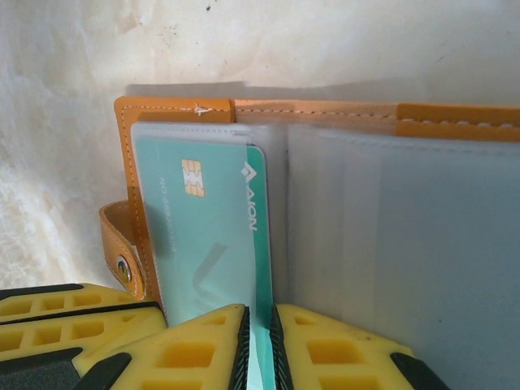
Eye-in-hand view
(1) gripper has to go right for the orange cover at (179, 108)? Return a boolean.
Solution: false
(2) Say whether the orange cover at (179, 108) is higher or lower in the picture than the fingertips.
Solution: In the picture, the orange cover at (179, 108) appears higher than the fingertips.
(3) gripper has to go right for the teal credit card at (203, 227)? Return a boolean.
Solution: false
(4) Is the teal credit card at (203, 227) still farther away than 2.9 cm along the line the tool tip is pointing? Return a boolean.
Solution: false
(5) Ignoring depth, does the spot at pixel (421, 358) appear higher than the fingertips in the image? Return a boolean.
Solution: False.
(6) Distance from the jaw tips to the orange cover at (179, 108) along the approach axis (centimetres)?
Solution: About 3.3 cm along the axis.
